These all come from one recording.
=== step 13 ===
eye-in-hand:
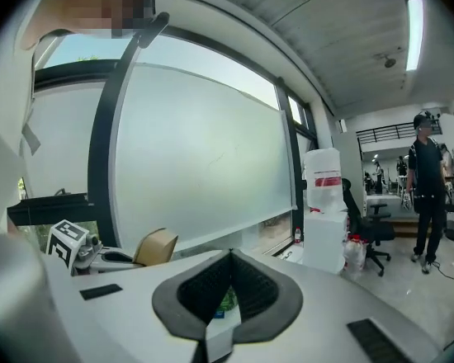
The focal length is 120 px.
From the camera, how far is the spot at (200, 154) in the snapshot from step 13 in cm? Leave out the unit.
81.4
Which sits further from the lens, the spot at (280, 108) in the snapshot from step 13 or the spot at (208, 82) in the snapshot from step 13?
spot at (280, 108) in the snapshot from step 13
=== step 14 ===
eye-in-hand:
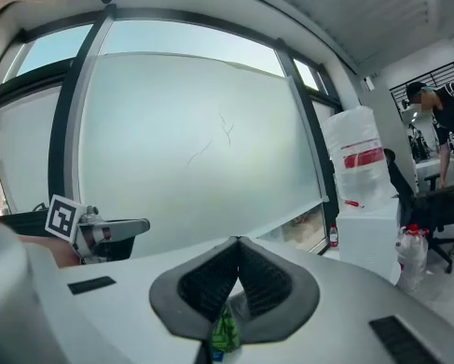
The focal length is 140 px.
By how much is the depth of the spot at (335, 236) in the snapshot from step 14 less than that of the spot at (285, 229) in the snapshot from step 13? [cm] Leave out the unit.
43.0
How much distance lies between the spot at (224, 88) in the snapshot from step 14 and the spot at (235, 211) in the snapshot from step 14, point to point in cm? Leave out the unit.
81.1
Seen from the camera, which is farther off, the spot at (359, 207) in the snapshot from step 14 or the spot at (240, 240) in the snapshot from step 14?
spot at (359, 207) in the snapshot from step 14
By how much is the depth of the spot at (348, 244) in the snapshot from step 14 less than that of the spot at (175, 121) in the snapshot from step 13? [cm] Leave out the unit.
20.1
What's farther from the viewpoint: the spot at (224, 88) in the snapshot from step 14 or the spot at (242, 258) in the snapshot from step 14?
spot at (224, 88) in the snapshot from step 14
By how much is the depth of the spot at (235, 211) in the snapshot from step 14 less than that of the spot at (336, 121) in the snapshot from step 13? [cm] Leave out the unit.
183.8
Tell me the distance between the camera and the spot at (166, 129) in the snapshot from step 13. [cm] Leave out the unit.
70.4
